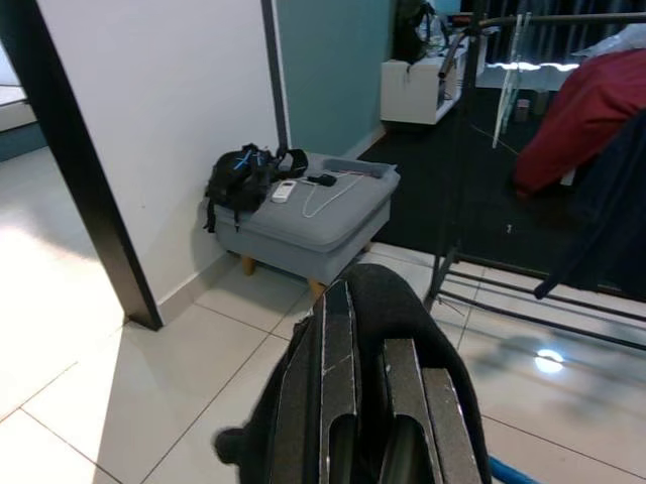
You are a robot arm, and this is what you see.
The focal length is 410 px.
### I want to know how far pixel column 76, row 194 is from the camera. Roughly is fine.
42 inches.

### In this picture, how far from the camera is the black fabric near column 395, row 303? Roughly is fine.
4 inches.

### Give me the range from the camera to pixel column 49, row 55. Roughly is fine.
34 inches.

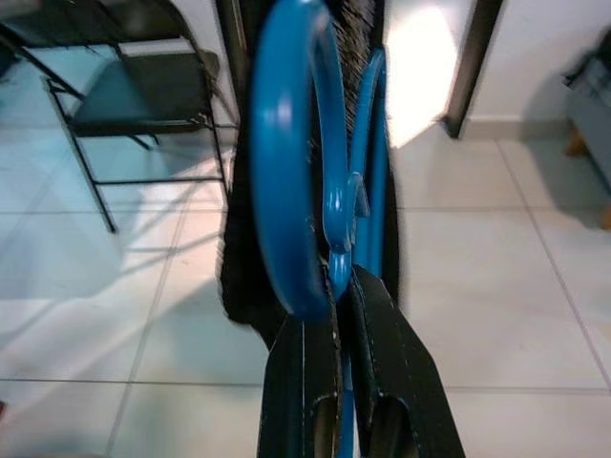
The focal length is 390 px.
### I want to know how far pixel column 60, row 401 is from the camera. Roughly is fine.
33 inches.

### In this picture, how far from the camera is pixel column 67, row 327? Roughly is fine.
37 inches.

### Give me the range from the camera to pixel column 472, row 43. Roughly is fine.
46 inches.

